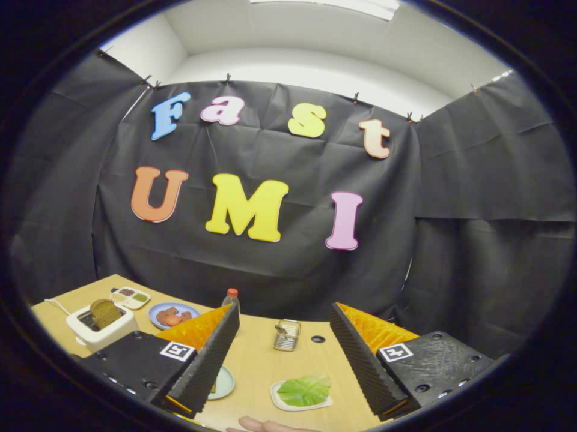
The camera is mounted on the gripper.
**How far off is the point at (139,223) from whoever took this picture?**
0.780m

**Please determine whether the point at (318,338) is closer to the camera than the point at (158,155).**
Yes

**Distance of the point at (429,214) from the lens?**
0.773m

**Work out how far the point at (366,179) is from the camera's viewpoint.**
0.893m

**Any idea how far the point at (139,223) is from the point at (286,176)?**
0.814m

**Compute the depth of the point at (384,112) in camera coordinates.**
0.907m

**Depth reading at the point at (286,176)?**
0.881m

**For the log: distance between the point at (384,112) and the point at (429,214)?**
0.740m

